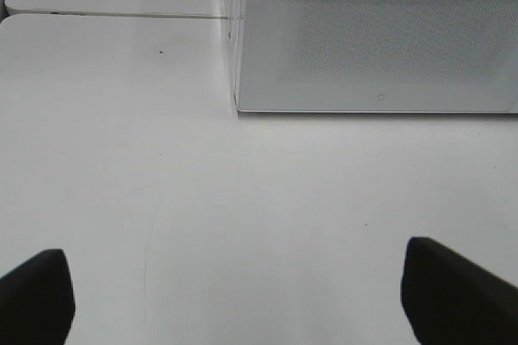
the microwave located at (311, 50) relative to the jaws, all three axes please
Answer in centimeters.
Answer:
right 8.4 cm, up 3.8 cm and forward 38.4 cm
